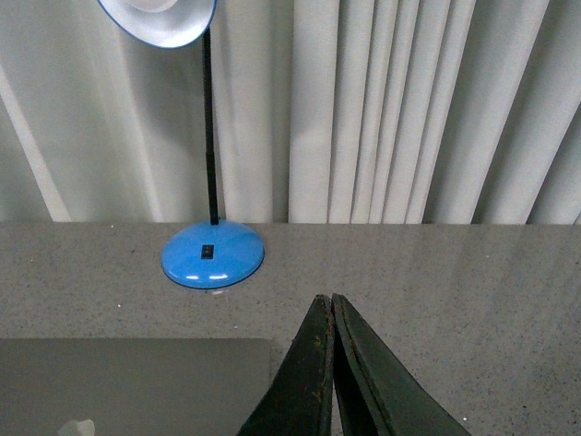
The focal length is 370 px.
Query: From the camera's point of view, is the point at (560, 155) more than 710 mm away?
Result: Nope.
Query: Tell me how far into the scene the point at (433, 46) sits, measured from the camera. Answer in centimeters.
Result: Approximately 42.9 cm.
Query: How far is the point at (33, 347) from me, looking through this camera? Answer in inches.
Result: Approximately 14.3 in.
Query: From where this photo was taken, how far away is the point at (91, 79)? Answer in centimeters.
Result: Approximately 50.1 cm.
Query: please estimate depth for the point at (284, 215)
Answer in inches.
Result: Approximately 23.9 in.
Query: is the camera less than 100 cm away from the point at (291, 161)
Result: Yep.
